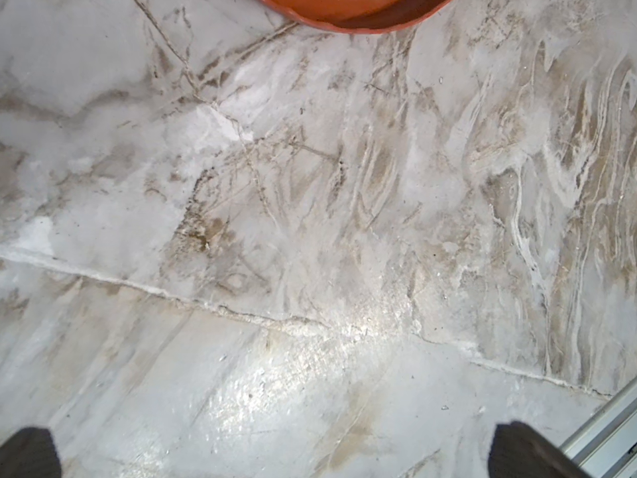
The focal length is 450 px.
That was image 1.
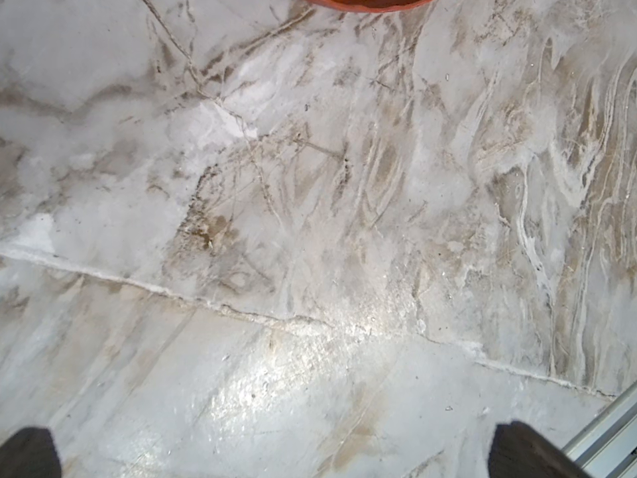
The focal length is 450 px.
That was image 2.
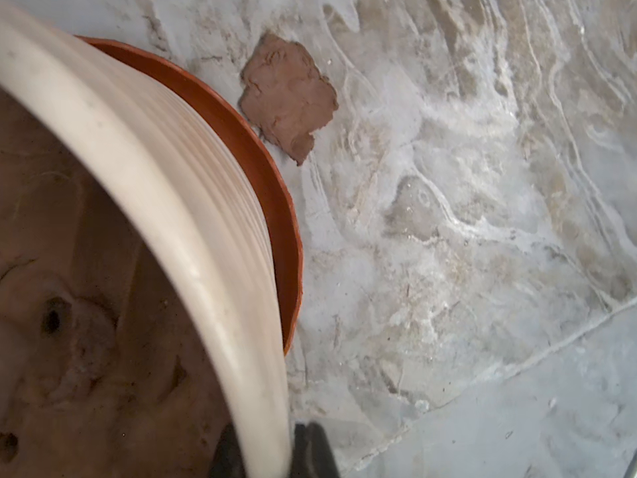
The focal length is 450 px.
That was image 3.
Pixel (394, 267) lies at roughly 25.7 centimeters from the camera.
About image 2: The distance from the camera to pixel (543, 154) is 33.5 centimeters.
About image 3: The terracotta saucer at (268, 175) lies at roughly 22.1 centimeters from the camera.
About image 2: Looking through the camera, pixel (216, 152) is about 23.4 centimeters away.
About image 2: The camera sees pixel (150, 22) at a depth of 21.4 centimeters.
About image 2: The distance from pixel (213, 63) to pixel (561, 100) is 25.9 centimeters.
